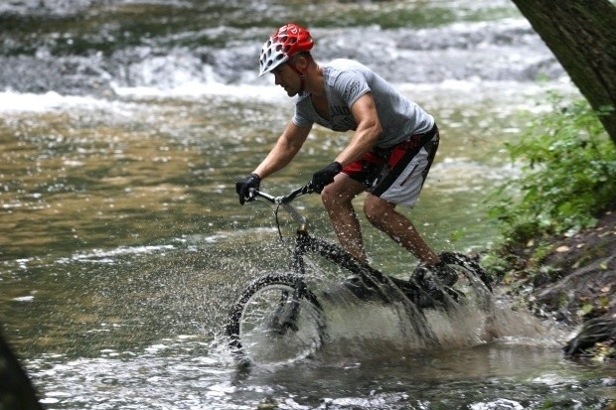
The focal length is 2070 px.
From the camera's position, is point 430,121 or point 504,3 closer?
point 430,121

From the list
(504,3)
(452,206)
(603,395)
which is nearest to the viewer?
(603,395)

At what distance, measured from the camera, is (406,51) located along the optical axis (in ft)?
151

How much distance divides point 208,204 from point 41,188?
8.97 feet

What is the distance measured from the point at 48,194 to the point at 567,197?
8638mm

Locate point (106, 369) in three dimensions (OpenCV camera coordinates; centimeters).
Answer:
(-136, 112, 1403)

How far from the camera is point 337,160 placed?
12.7 metres

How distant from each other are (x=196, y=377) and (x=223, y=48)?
3246 cm

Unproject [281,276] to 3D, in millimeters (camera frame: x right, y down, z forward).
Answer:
(-174, 474, 13711)

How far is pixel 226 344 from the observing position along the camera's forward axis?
14.5 metres

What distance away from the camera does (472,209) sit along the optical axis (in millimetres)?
22880

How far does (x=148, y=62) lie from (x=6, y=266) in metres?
24.8

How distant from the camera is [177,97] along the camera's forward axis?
4028 cm

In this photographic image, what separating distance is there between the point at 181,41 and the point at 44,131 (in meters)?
14.1

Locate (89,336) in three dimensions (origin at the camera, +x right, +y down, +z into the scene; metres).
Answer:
(-1.65, 0.99, 15.61)

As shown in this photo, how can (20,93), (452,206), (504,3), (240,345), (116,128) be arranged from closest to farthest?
(240,345) < (452,206) < (116,128) < (20,93) < (504,3)

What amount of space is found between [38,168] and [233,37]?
20.7 meters

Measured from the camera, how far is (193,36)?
48.4 metres

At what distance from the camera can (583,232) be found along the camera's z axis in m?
17.2

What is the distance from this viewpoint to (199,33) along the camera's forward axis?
1935 inches

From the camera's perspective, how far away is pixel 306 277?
13.7m

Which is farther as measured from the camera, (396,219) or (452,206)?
(452,206)

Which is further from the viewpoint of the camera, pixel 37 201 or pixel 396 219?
pixel 37 201
